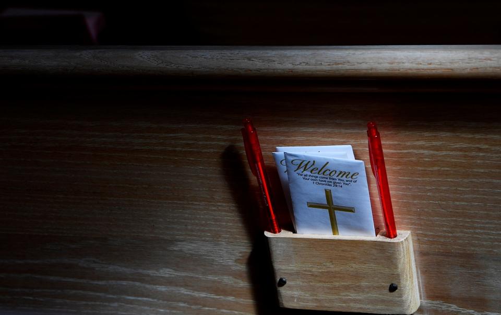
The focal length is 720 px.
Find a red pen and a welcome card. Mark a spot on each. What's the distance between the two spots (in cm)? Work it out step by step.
Red pen: at (380, 178), depth ≈ 65.2 cm
Welcome card: at (329, 195), depth ≈ 66.8 cm
Difference across the image ≈ 4.8 cm
Depth difference = 66.8 − 65.2 = 1.6 cm
Distance = √(difference across the image² + depth difference²) = √(4.8² + 1.6²) = 5.1 cm
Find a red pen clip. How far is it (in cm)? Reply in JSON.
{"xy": [248, 151], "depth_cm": 67.7}
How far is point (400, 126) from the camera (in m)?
0.65
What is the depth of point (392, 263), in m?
0.68
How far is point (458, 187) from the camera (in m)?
0.66
